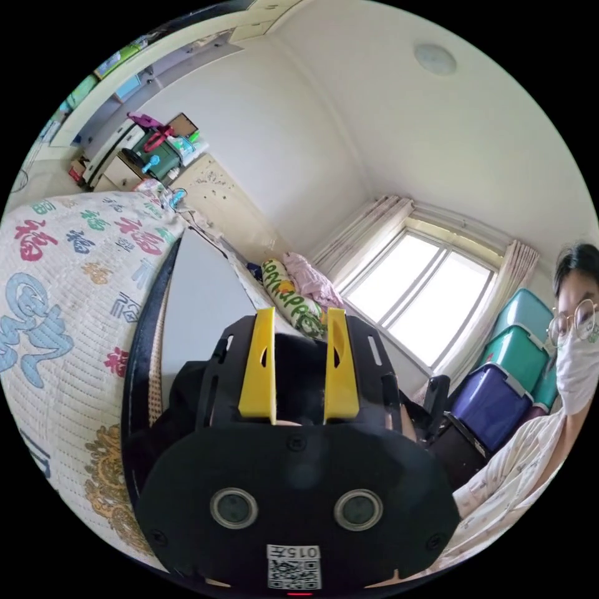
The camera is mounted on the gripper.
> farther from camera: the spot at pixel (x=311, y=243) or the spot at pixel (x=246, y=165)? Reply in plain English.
I'd go with the spot at pixel (x=311, y=243).
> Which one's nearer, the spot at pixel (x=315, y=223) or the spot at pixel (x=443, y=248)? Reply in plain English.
The spot at pixel (x=443, y=248) is closer to the camera.
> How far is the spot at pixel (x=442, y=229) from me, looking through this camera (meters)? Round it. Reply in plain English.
Roughly 2.0 meters.
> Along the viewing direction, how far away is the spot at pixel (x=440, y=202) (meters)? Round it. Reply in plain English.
Around 1.9 meters.
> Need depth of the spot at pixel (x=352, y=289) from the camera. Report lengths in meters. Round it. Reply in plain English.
That's 2.7 meters.
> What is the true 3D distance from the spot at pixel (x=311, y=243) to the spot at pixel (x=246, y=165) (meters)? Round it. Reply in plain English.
roughly 1.7 meters
